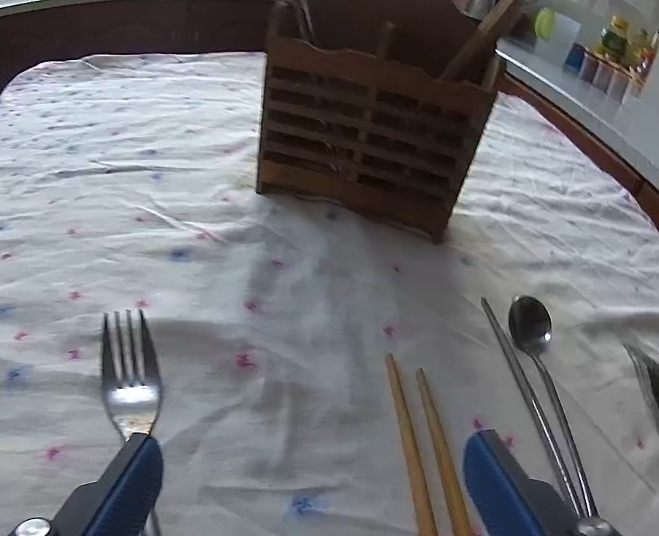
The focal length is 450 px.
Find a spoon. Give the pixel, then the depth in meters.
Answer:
(530, 321), 0.253 meters

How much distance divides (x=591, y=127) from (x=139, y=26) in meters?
1.161

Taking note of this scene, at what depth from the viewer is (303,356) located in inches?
8.54

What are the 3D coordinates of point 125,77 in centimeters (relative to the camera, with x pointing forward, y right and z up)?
(49.0, -25.2, 24.6)

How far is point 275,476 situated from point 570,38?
145.2cm

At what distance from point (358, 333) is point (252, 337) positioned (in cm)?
5.6

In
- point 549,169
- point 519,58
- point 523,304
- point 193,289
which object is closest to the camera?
point 193,289

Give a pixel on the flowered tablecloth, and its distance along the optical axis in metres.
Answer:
[278,225], 0.295 metres

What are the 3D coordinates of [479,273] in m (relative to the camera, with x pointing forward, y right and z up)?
(0.301, 0.104, -0.003)

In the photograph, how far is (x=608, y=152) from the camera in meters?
0.611

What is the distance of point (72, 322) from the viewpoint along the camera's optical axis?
0.668 feet

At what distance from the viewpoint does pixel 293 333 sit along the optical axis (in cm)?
22.7

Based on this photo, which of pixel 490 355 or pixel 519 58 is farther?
pixel 519 58

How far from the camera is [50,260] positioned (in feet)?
0.768

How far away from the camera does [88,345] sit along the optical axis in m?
0.196

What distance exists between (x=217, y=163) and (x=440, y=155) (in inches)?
6.86

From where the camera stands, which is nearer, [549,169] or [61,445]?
[61,445]

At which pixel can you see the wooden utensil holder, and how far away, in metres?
[365, 137], 0.287 metres

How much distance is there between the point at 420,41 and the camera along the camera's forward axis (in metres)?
0.291

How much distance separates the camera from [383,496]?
0.168 meters
